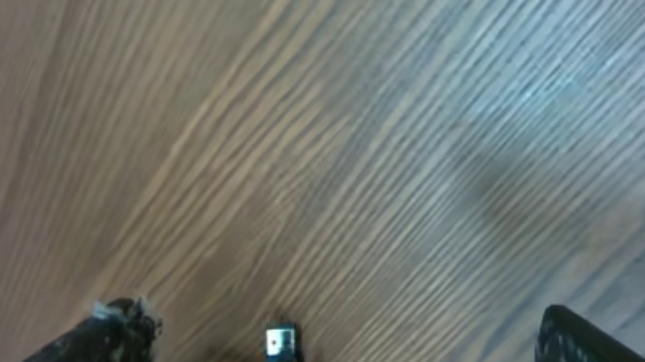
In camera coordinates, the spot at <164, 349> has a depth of 30.3cm.
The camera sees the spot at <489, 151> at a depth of 19.1cm.
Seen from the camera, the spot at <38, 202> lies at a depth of 35.2cm.
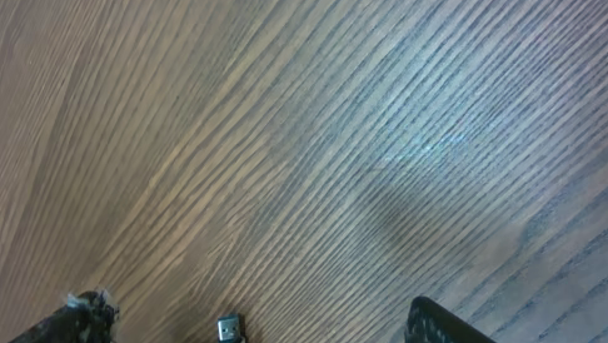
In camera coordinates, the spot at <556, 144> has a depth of 17.2cm.
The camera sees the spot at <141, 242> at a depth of 27.8cm.
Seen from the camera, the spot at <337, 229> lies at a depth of 21.5cm.
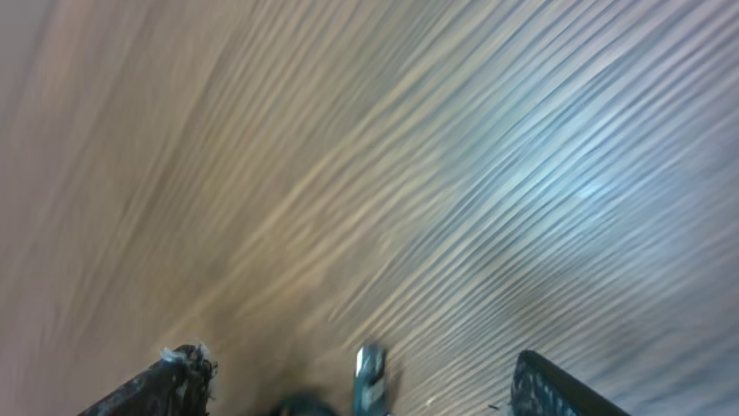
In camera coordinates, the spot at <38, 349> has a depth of 46.9cm.
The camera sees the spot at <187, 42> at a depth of 32.0cm.
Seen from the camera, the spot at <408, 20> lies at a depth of 22.0cm.
